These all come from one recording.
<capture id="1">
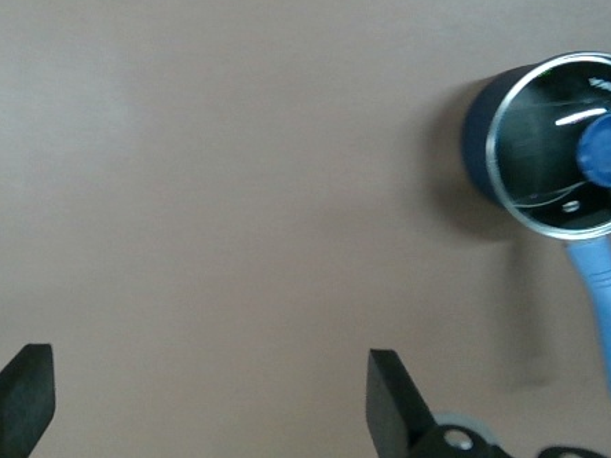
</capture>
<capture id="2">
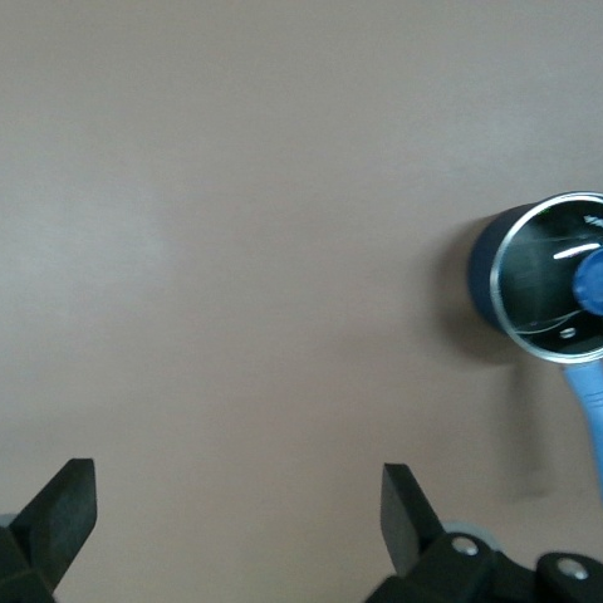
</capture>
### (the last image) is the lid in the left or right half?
Right

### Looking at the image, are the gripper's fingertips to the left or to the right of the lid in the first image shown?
Left

